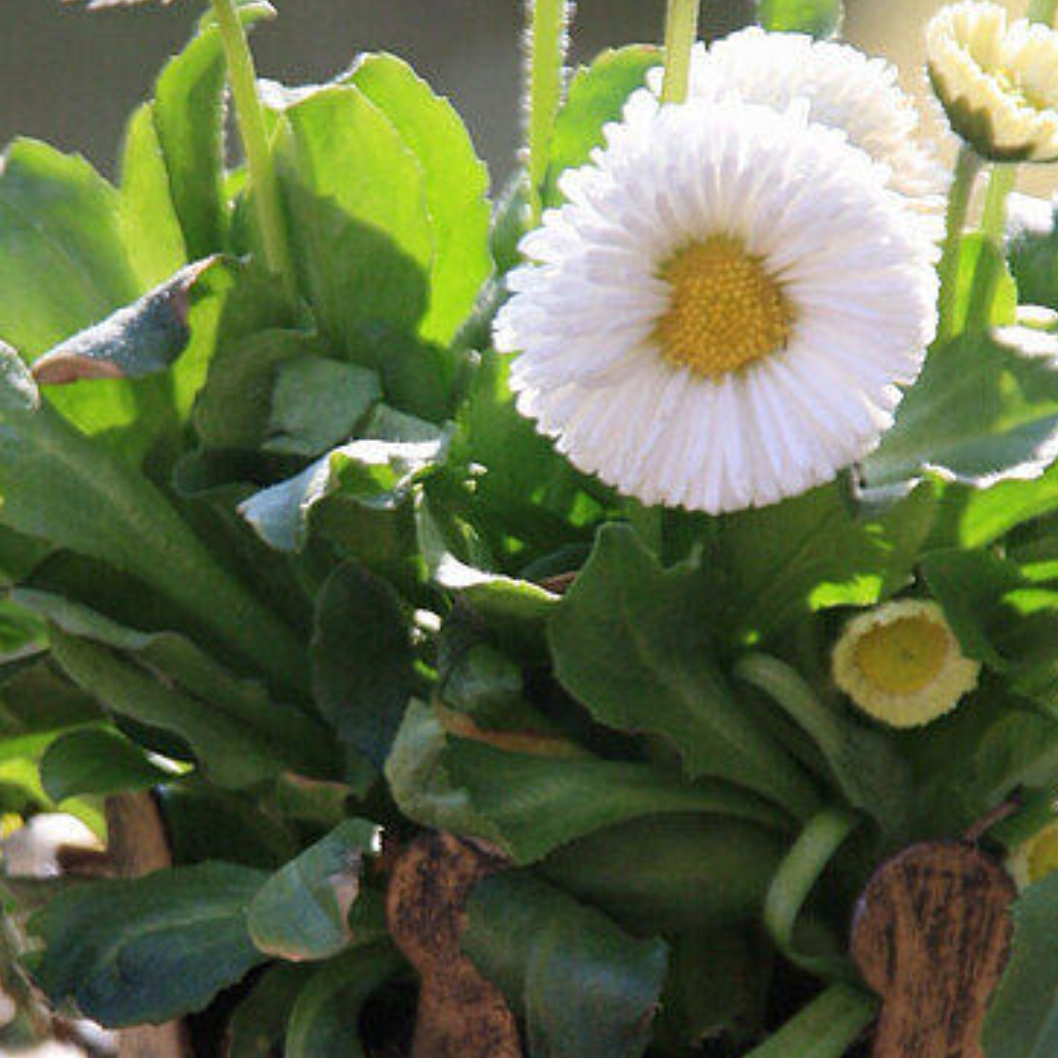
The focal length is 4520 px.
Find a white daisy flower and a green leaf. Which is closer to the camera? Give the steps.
White daisy flower: pixel (718, 310), depth ≈ 38.0 cm
Green leaf: pixel (77, 494), depth ≈ 43.1 cm
Depths: 38.0 < 43.1
Closer: white daisy flower
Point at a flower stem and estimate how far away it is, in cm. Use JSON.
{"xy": [249, 129], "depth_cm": 42.5}
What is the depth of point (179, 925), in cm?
43.2
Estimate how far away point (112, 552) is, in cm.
43.2
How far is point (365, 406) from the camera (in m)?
0.423
